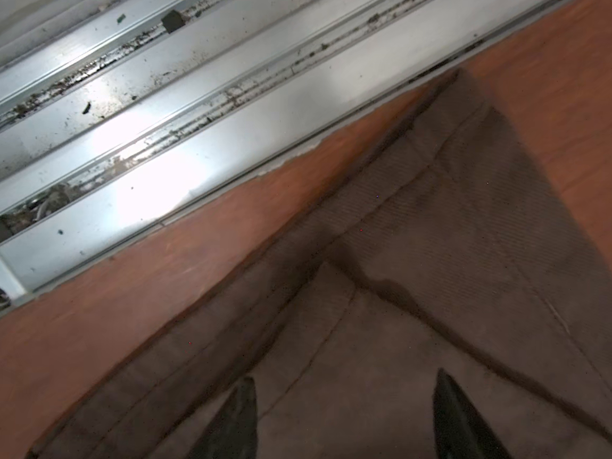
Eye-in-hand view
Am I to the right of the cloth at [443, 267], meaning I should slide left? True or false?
false
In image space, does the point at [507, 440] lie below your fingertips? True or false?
True.
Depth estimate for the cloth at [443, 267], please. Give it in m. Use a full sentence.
Measured from the camera, the cloth at [443, 267] is 0.137 metres away.
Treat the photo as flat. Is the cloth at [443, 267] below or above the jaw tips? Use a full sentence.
In the photo, the cloth at [443, 267] is above the jaw tips.
